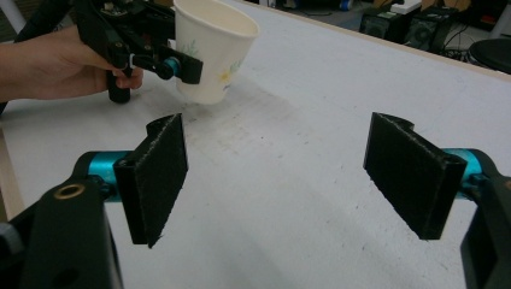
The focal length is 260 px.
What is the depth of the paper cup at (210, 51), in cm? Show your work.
Actual size: about 6.2 cm
Edges: (180, 51), (247, 51)
Size in the image = 247 - 180 = 67 px
Distance from the camera = focal length * actual size / size in the image = 260 * 6.2 / 67 = 24.1 cm
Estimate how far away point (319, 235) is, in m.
0.188
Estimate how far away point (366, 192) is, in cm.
21.4
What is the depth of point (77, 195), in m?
0.064
